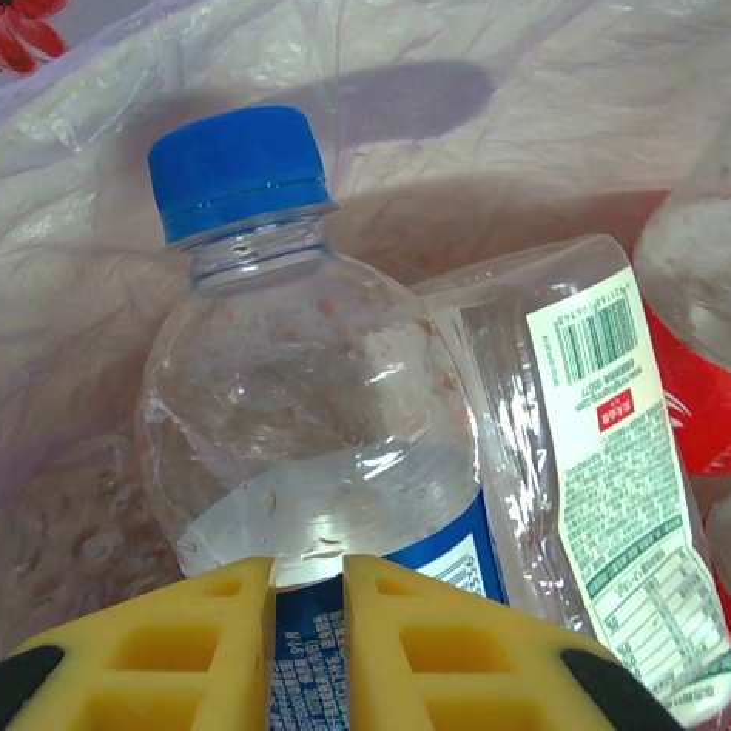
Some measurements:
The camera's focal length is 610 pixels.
> Distance between end-effector fingertips and the bottle at column 306, row 423? A rough figure will do.
0.02 metres
